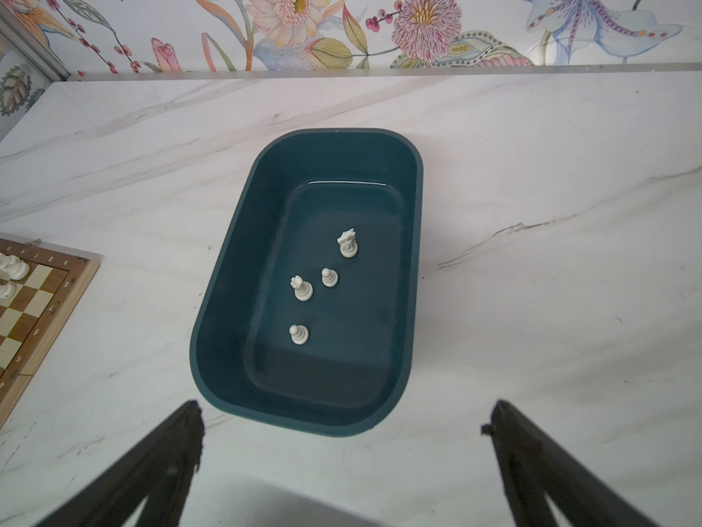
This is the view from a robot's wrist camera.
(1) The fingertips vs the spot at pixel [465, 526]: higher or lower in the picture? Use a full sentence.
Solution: In the picture, the fingertips appear higher than the spot at pixel [465, 526].
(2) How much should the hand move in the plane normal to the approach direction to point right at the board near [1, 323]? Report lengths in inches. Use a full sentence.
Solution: The alignment correction needed for the board near [1, 323] in the end effector's frame is 14.6 inches to the left and 4.9 inches down.
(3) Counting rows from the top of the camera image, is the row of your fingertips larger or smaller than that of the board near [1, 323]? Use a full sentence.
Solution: The row number is larger for the fingertips.
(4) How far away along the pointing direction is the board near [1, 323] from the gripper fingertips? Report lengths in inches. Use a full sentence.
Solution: The approach depth from the fingertips to the board near [1, 323] is about 7.6 inches.
